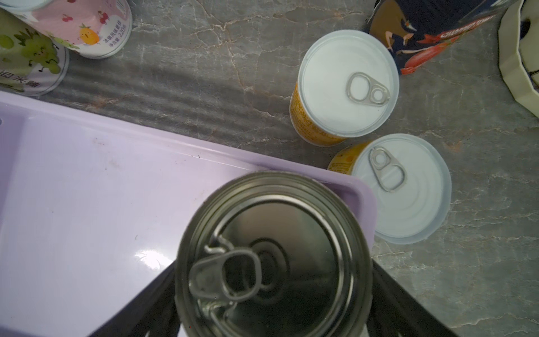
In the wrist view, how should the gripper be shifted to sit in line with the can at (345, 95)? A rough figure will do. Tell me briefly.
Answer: Shift it 54 millimetres to the right and 68 millimetres up.
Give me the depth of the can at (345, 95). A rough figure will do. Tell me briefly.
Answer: It's about 139 millimetres away.
